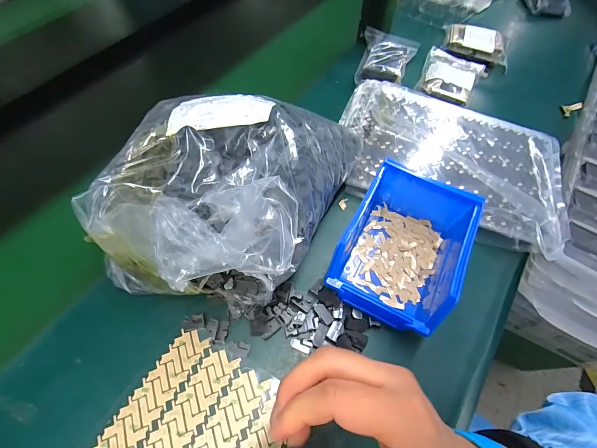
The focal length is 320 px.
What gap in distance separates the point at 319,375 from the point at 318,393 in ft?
0.052

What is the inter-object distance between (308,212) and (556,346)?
0.457 metres

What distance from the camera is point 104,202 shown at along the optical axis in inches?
10.35

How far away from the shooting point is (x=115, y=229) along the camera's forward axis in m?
0.258

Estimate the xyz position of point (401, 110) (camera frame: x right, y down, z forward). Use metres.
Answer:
(0.143, -0.158, 0.446)

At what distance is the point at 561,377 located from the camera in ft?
3.366

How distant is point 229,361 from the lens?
29.7 centimetres

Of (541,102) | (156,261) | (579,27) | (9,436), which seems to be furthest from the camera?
(579,27)

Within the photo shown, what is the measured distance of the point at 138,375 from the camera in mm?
287

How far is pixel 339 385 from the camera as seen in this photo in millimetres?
156

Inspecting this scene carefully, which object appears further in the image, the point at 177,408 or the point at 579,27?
the point at 579,27

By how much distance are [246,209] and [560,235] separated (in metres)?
0.345

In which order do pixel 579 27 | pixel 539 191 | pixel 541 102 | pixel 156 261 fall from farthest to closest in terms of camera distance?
pixel 579 27
pixel 541 102
pixel 539 191
pixel 156 261

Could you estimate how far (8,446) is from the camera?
255mm

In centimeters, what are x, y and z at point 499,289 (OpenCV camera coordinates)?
(21.3, 6.9, 33.9)

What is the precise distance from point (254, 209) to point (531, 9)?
748 mm

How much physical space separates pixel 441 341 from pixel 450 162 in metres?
0.220

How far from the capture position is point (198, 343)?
30.3 centimetres

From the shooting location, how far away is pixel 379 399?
0.151 metres

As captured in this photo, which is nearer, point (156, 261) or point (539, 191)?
point (156, 261)

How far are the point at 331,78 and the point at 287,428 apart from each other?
0.484 m

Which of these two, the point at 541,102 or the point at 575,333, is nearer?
the point at 575,333

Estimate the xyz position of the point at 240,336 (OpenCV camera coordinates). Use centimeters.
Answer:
(-5.6, 10.8, 30.6)
